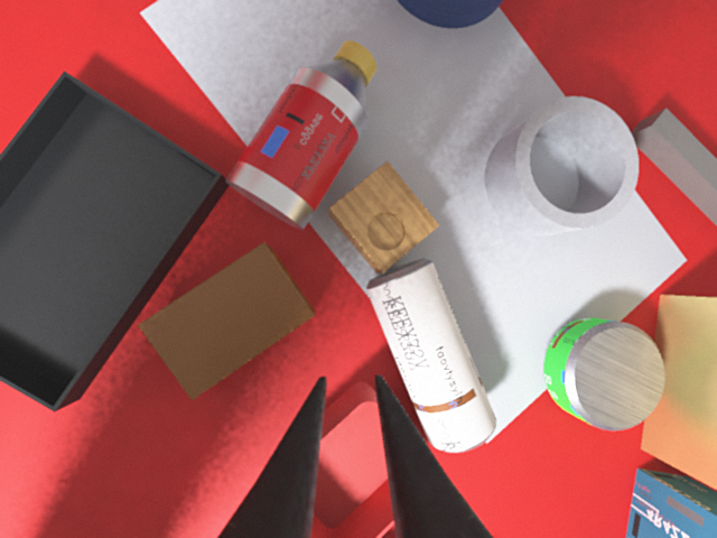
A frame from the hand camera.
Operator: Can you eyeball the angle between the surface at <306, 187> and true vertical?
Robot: 47 degrees
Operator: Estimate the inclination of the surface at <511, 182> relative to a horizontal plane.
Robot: 90 degrees
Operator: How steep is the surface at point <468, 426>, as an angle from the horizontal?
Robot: 1 degree
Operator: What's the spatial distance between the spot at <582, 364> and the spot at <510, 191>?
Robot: 14.3 centimetres
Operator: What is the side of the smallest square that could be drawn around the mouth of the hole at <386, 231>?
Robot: 2.8 centimetres
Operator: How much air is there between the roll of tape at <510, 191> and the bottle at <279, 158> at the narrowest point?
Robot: 10.8 centimetres
